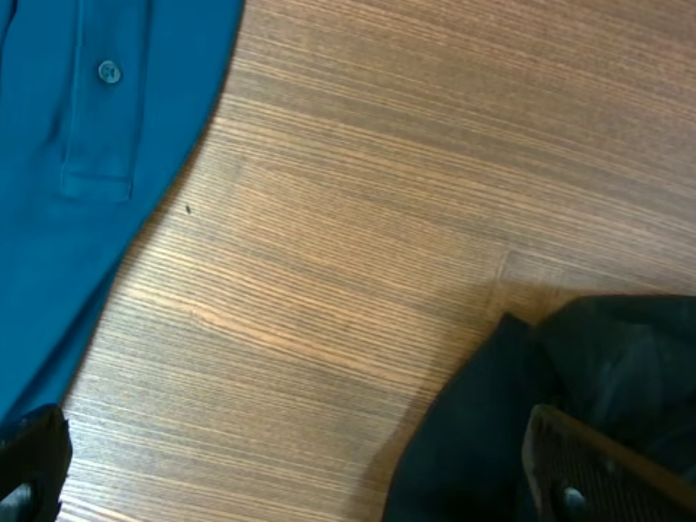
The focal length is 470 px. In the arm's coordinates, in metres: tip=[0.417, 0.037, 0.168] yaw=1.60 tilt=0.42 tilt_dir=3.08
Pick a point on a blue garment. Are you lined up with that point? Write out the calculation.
Blue garment: at (25, 106)
Where the gripper would land: (285, 308)
Gap right in the image ≈ -0.135 m
Gap up in the image ≈ 0.106 m
Image right, in the arm's axes = (cos(yaw), sin(yaw)) = (cos(1.60), sin(1.60)) = (-0.029, 1.000)
Image up, in the arm's axes = (-sin(yaw), cos(yaw)) = (-1.000, -0.029)
Move = gap right · image right + gap up · image up = -0.135 · (-0.029, 1.000) + 0.106 · (-1.000, -0.029) = (-0.102, -0.138) m
Goal = tip + move = (0.417, 0.037) + (-0.102, -0.138) = (0.315, -0.101) m
Length of the move = √((-0.102)² + (-0.138)²) = 0.172 m
Lined up (within 0.02 m)? 0.172 ≥ 0.02, so no
